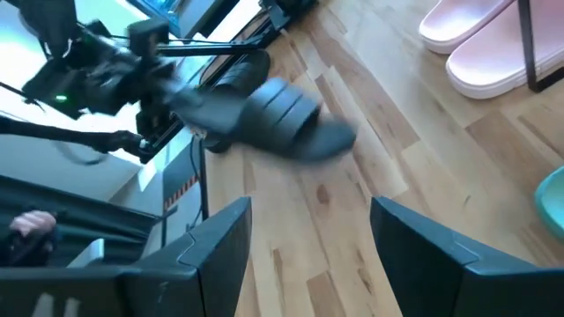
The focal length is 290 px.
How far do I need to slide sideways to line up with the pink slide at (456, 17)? Probably 20.9 centimetres right.
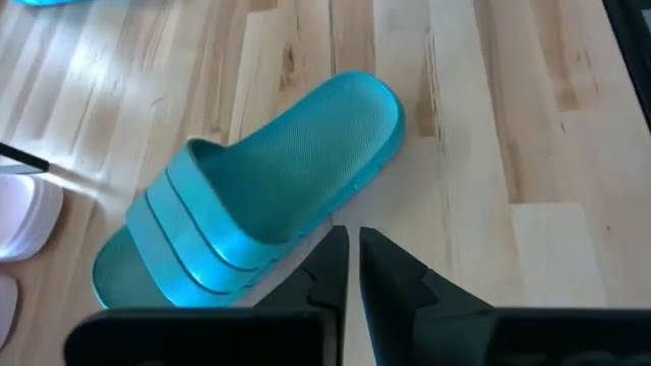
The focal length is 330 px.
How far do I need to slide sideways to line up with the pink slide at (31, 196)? Probably 27.1 centimetres left.
